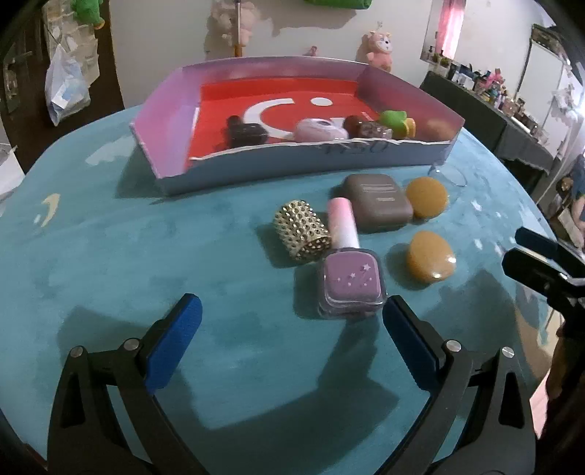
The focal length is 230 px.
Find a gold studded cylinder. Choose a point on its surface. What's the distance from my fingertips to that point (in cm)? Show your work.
Where the fingertips would meet: at (289, 292), depth ≈ 13.1 cm
Gold studded cylinder: at (302, 234), depth ≈ 12.8 cm
Forward = object depth - fingertip depth = 12.8 - 13.1 = -0.3 cm
Right of the fingertips ≈ 0.7 cm
Down from the fingertips ≈ -3.4 cm
Straight-line distance = √(forward² + right² + down²) = √((-0.3)² + 0.7² + (-3.4)²) = 3.5 cm
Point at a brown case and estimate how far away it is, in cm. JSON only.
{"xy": [378, 206], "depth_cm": 14.5}
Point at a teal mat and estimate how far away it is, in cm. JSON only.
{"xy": [128, 256], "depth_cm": 12.6}
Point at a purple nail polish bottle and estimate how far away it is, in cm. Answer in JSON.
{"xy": [349, 274], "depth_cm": 11.2}
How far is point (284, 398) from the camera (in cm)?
8.7
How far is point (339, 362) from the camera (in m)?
0.100
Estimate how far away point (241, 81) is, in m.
0.276
